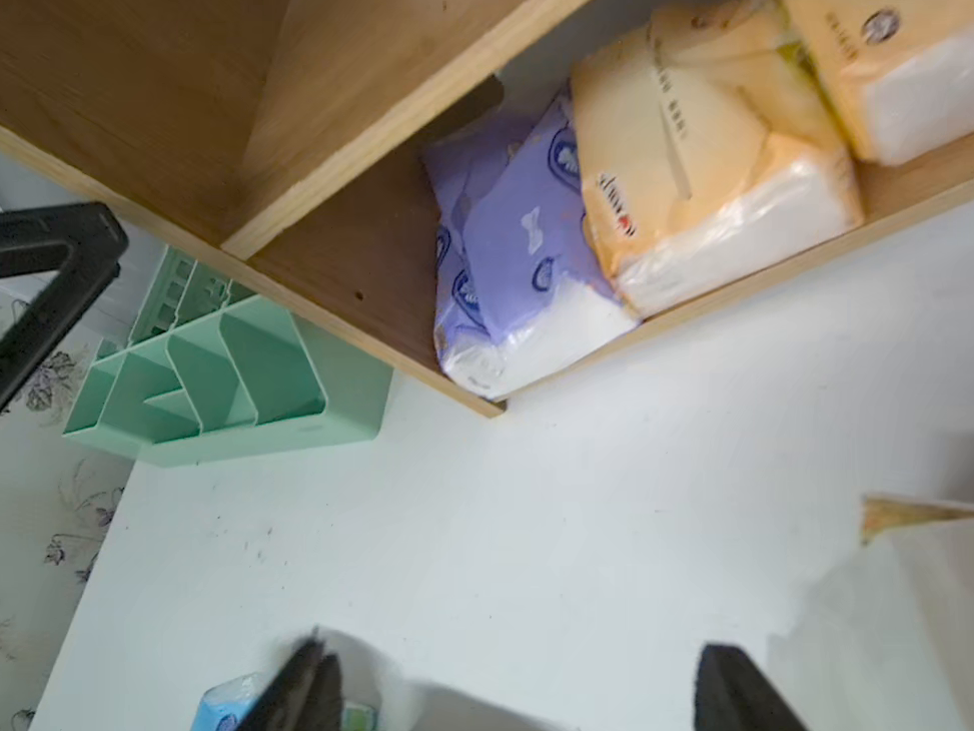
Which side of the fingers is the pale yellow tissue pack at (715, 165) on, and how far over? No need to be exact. 76 mm right
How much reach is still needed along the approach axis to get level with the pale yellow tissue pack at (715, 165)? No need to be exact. 176 mm
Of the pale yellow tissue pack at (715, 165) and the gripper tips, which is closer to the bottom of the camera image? the gripper tips
